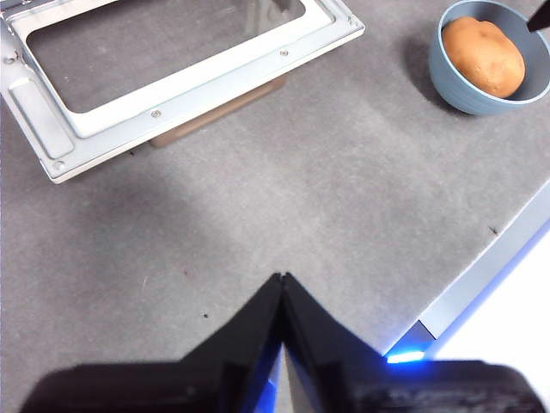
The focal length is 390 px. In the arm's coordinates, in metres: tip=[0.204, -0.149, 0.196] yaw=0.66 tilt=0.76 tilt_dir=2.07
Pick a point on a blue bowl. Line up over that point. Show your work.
Blue bowl: pixel (453, 86)
Going straight down, the gripper lands at: (247, 341)
Gap right in the image: about 0.183 m
Gap up in the image: about 0.223 m
Image right, in the arm's axes = (cos(yaw), sin(yaw)) = (cos(0.66), sin(0.66)) = (0.790, 0.613)
Image up, in the arm's axes = (-sin(yaw), cos(yaw)) = (-0.613, 0.790)
Move = gap right * image right + gap up * image up = 0.183 * (0.790, 0.613) + 0.223 * (-0.613, 0.790) = (0.008, 0.288) m
New position = tip + move = (0.204, -0.149) + (0.008, 0.288) = (0.212, 0.139) m
Distance to move = sqrt(0.008^2 + 0.288^2) = 0.288 m
Lined up before the move (within 0.02 m)? 0.288 >= 0.02, so no
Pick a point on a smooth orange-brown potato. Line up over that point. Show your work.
Smooth orange-brown potato: pixel (479, 51)
Going straight down, the gripper lands at: (247, 341)
Gap right in the image: about 0.207 m
Gap up in the image: about 0.254 m
Image right, in the arm's axes = (cos(yaw), sin(yaw)) = (cos(0.66), sin(0.66)) = (0.790, 0.613)
Image up, in the arm's axes = (-sin(yaw), cos(yaw)) = (-0.613, 0.790)
Move = gap right * image right + gap up * image up = 0.207 * (0.790, 0.613) + 0.254 * (-0.613, 0.790) = (0.008, 0.328) m
New position = tip + move = (0.204, -0.149) + (0.008, 0.328) = (0.212, 0.179) m
Distance to move = sqrt(0.008^2 + 0.328^2) = 0.328 m
Lined up before the move (within 0.02 m)? 0.328 >= 0.02, so no
